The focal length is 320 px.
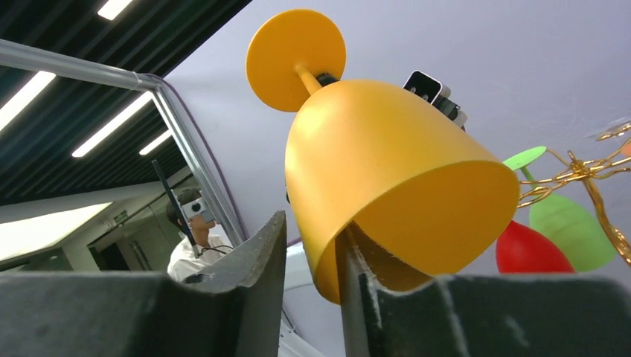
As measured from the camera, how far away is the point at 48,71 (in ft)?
1.976

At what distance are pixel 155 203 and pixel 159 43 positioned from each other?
3071 millimetres

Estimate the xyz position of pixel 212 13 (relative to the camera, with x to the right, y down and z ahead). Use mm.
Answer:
(-828, -1355, 2609)

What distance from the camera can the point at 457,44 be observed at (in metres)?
0.648

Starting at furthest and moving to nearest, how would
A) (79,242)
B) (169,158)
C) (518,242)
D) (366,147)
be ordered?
1. (79,242)
2. (169,158)
3. (518,242)
4. (366,147)

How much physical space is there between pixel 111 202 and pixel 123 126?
192.3 cm

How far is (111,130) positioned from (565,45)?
149.86 inches

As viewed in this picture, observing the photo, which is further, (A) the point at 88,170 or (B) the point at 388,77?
(A) the point at 88,170

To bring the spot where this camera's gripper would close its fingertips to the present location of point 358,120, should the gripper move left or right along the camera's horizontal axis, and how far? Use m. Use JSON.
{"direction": "right", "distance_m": 0.020}

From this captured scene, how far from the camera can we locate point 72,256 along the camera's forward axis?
4.942 metres

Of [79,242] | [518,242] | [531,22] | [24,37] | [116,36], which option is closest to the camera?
[518,242]

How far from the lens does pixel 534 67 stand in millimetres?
614

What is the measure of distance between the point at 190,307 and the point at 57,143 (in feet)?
12.954

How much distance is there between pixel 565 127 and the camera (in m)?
0.611

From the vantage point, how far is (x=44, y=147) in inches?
119.33

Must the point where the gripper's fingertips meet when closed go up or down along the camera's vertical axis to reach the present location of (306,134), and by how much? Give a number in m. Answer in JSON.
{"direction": "up", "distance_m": 0.038}

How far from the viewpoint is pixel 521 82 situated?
623mm

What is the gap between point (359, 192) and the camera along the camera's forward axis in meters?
0.107

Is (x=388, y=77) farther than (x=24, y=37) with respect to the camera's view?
No

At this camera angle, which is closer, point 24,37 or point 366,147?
point 366,147

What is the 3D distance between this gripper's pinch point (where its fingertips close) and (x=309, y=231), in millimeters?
26

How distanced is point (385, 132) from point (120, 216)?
578.6cm

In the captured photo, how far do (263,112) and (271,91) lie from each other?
56.8 centimetres

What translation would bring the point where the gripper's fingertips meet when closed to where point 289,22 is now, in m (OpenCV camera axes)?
(-0.015, -0.121, 0.063)

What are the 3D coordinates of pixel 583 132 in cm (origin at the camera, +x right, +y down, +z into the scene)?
(51.0, -9.0, 60.3)

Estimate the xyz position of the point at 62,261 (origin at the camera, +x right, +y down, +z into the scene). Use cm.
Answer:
(-389.5, 127.0, 494.3)

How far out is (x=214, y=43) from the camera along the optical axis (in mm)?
809
